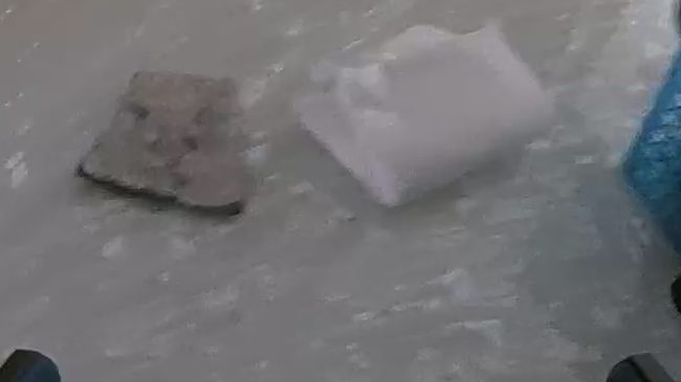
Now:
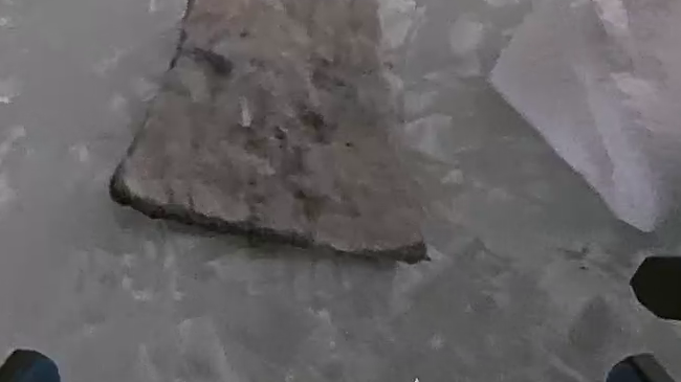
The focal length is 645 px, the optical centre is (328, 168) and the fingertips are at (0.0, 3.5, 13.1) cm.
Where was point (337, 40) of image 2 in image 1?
[209, 99]
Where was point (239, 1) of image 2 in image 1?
[161, 79]
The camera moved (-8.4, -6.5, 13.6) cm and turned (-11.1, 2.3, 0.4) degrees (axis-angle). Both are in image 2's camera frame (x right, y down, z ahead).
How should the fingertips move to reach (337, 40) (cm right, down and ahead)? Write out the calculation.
Same point in image 1: (209, 99)
Lens distortion: small
Without the rotation = (209, 99) rotated by (11.1, -2.3, -0.4) degrees = (176, -32)
Disparity in x = 176 - 337 = -161 px
Pixels from centre = 176 - 328 = -152 px
Depth = (focal length · move right - pixels from centre · move ahead) / disparity = (645 · (-8.4) - (-152) · 13.6) / (-161) = (-5418 - (-2067.2)) / (-161) = -3350.8 / (-161) = 20.8 cm
Right of the camera = (x - centre x) · depth / focal length = (337 - 328) · 20.8 / 645 = 0.3 cm
Down from the camera = (y - centre y) · depth / focal length = (40 - 168) · 20.8 / 645 = -4.1 cm
Offset = (right, down, depth) - fingertips = (0.3, -4.1, 20.8) - (0.0, 3.5, 13.1) = (0.3, -7.6, 7.7) cm
Between the fingers? no
